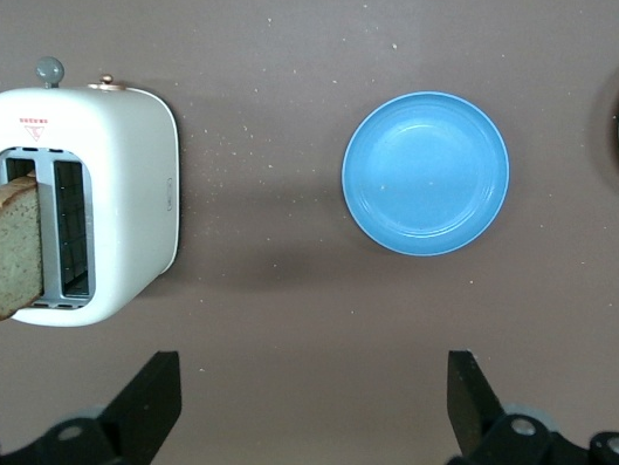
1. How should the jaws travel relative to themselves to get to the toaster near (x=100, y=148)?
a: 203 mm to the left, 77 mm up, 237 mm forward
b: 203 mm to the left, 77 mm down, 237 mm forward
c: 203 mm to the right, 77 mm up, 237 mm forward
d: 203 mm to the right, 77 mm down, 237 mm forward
a
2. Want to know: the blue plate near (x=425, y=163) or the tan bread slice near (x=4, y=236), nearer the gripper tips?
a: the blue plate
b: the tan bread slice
b
